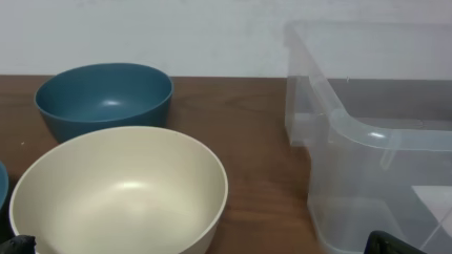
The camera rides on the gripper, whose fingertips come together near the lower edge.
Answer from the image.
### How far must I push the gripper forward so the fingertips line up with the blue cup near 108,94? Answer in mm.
Estimated 395 mm.

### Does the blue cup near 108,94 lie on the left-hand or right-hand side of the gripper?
Left, that's it.

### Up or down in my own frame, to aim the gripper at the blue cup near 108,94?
The gripper should go down.

